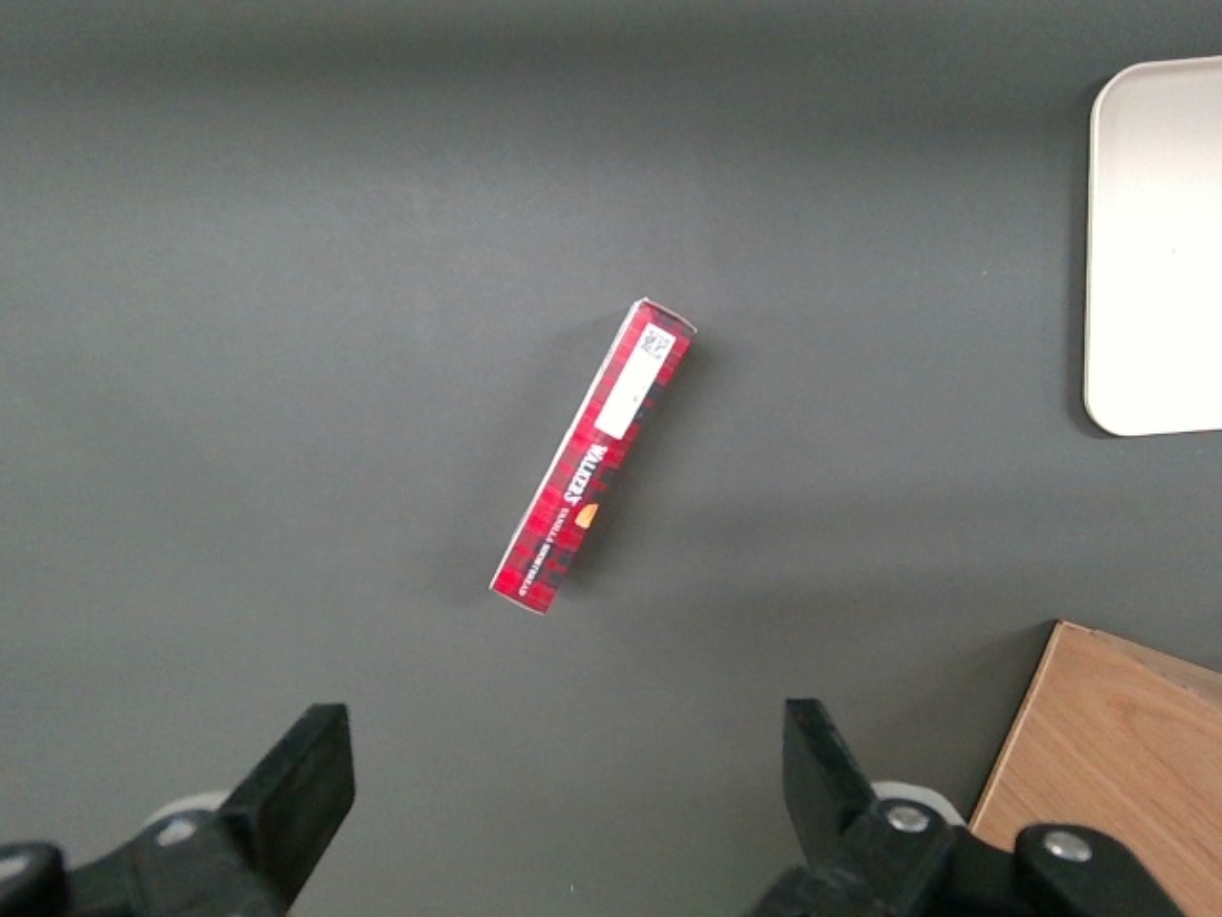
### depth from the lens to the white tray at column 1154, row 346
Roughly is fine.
Approx. 549 millimetres.

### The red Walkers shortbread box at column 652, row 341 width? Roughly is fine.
Approx. 40 millimetres.

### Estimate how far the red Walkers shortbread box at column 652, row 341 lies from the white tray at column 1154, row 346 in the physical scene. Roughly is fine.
Approx. 390 millimetres.

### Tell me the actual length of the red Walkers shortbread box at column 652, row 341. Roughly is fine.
Approx. 215 millimetres.

